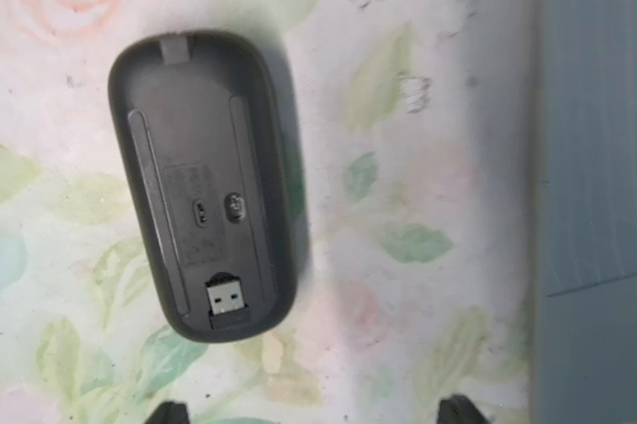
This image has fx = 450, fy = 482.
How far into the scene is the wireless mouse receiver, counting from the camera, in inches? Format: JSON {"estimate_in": 6.6}
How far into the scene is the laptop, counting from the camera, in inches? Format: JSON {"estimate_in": 7.7}
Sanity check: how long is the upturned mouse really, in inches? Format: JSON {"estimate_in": 4.3}
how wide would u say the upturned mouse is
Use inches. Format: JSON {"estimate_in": 2.6}
